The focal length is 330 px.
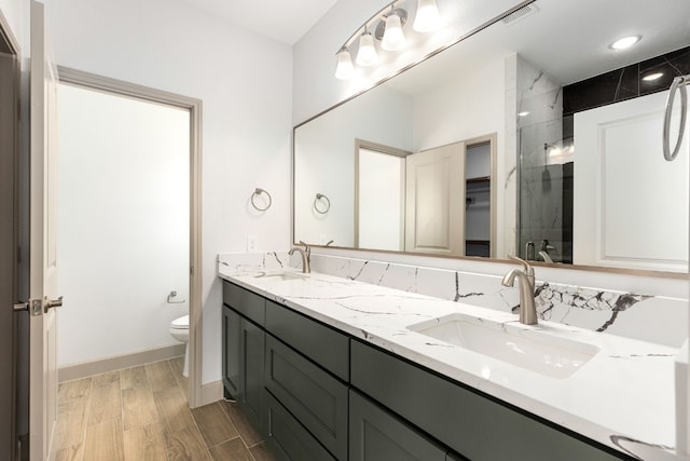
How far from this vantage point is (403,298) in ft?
4.60

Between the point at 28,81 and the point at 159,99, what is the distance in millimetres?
579

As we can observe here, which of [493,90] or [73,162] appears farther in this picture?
[73,162]

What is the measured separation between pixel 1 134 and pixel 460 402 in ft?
6.37

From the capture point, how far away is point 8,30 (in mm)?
1232

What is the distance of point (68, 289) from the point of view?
237 centimetres

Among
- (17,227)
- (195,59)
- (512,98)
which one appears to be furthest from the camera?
(195,59)

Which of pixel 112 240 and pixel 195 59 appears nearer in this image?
pixel 195 59

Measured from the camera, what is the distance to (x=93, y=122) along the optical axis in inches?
97.3

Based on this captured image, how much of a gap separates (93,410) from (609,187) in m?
2.78

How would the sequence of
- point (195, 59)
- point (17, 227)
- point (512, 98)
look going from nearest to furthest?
point (512, 98) → point (17, 227) → point (195, 59)

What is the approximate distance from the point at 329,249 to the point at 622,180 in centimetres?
153

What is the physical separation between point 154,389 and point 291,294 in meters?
1.56

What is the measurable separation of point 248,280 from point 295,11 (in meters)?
1.70

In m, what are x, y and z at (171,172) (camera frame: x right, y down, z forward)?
(-1.48, -0.50, 2.80)

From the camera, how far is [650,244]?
88 cm

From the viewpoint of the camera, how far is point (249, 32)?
2252mm

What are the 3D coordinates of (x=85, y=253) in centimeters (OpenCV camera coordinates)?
(-192, 17, 243)

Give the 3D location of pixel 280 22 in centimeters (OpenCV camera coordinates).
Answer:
(-43, -138, 218)

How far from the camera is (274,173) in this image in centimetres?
237

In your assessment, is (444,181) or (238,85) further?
(238,85)

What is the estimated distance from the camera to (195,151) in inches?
80.4

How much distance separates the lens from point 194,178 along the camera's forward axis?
80.4 inches
